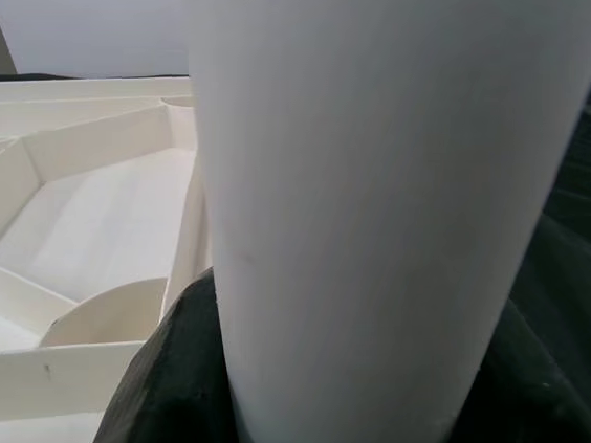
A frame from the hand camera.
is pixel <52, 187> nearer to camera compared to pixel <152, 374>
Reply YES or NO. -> NO.
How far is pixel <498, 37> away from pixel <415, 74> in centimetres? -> 0.8
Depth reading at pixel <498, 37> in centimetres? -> 4.2
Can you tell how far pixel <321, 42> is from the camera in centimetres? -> 4.4
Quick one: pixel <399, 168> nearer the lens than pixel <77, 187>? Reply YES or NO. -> YES.
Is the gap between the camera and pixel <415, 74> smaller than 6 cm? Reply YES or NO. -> YES.
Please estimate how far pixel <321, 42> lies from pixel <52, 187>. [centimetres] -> 30.2
